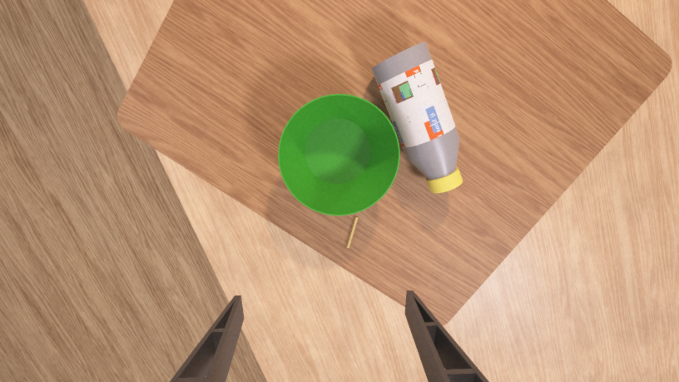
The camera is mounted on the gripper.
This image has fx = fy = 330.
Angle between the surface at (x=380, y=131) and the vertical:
24°
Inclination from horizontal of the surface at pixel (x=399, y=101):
42°
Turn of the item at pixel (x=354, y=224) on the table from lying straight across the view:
75°
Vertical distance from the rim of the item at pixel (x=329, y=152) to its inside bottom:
1.7 inches
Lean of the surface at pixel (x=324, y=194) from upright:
25°
